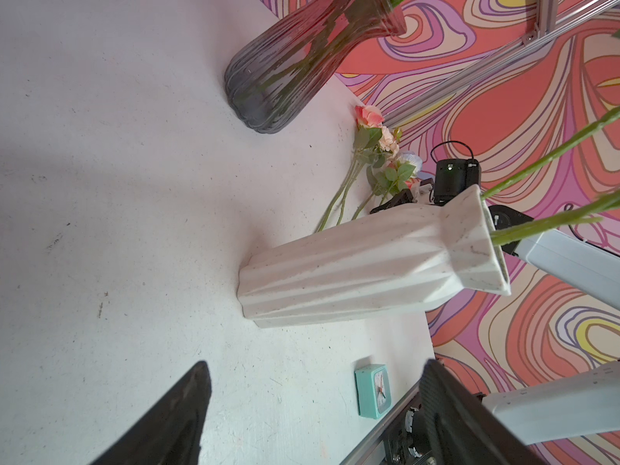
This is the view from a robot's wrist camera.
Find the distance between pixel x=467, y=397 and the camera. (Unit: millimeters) 74 millimeters, roughly.
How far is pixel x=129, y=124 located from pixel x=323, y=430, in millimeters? Roughly 390 millimeters.
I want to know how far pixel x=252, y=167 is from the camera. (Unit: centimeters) 35.3 centimeters.
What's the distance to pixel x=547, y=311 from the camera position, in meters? The camera is 0.600 meters from pixel x=547, y=311.
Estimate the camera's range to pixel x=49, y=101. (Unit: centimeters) About 20.4 centimeters from the camera.
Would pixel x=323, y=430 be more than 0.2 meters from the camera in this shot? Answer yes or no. yes
